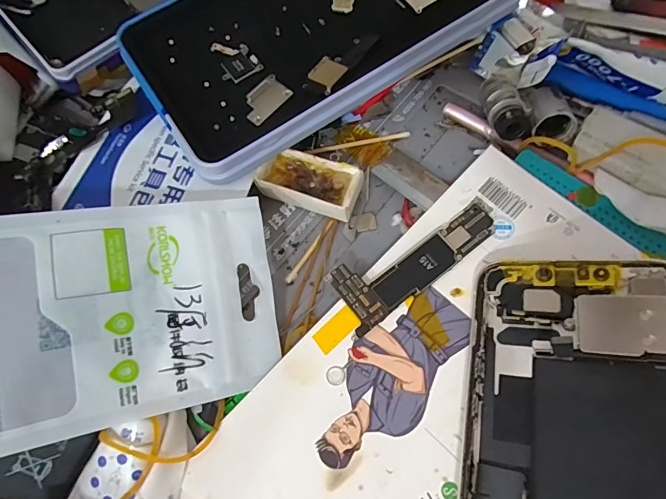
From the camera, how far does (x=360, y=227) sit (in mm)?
202

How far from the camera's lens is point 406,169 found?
0.21 meters

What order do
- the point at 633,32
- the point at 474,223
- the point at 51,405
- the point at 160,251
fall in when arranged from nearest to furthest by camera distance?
the point at 51,405, the point at 160,251, the point at 474,223, the point at 633,32

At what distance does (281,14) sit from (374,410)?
0.20m

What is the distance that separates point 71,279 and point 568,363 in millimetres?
182

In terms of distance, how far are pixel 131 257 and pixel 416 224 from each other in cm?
12.3

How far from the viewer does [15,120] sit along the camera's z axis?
0.21 m

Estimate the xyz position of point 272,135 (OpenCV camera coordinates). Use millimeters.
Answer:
(-27, -50, 185)

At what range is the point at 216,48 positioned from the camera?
0.21 meters

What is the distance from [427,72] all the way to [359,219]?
10.2 centimetres

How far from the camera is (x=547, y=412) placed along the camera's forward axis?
5.75 inches

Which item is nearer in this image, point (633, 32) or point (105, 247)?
point (105, 247)

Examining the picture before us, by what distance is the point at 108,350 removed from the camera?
0.15 metres

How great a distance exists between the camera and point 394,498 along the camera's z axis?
154mm

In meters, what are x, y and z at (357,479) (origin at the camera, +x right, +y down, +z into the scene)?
(0.009, 0.086, 0.156)

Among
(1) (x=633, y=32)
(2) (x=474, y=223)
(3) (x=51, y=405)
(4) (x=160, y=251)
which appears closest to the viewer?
(3) (x=51, y=405)

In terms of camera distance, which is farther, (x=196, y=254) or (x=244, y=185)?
(x=244, y=185)

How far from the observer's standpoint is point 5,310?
0.14 meters

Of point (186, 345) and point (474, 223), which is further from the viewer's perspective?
point (474, 223)

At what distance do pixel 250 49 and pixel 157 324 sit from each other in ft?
0.46

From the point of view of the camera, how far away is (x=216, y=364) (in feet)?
0.55

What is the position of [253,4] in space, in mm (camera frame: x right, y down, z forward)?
(-41, -128, 217)
